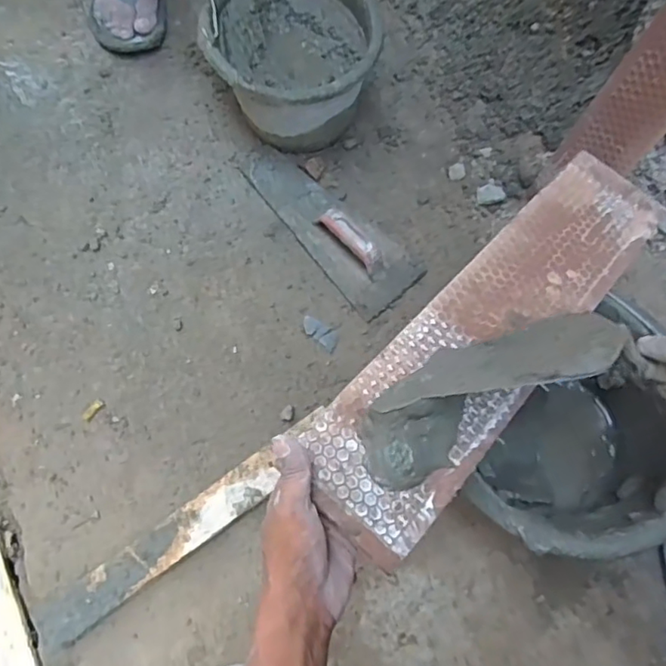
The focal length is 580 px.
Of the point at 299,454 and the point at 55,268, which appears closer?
the point at 299,454

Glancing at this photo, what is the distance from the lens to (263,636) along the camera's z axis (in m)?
0.361

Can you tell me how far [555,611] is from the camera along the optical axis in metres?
0.621

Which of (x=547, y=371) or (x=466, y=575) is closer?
(x=547, y=371)

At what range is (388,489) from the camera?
17.04 inches

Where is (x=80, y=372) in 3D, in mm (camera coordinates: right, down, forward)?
(-314, 49, 723)

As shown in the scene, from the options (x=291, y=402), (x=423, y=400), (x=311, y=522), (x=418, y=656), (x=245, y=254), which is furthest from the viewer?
(x=245, y=254)

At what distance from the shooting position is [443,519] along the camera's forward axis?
66.2 cm

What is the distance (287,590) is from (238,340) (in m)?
0.407

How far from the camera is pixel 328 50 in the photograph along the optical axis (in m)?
0.761

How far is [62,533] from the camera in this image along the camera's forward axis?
0.652 m

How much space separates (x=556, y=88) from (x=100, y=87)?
68.0cm

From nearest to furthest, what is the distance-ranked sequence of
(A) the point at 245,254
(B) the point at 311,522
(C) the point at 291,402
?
(B) the point at 311,522 → (C) the point at 291,402 → (A) the point at 245,254

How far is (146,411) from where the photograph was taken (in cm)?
70.6

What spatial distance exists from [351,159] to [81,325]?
0.429m

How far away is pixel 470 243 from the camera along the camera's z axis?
78.6 centimetres

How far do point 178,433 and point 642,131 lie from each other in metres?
0.630

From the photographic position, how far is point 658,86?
0.608 metres

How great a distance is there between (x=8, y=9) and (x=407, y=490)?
1009 mm

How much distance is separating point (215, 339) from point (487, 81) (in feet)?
1.801

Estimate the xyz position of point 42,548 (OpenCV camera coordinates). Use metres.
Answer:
(-0.325, 0.241, 0.651)

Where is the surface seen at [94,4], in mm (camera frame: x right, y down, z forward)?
(-377, -518, 919)

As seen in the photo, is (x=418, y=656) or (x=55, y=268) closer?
(x=418, y=656)
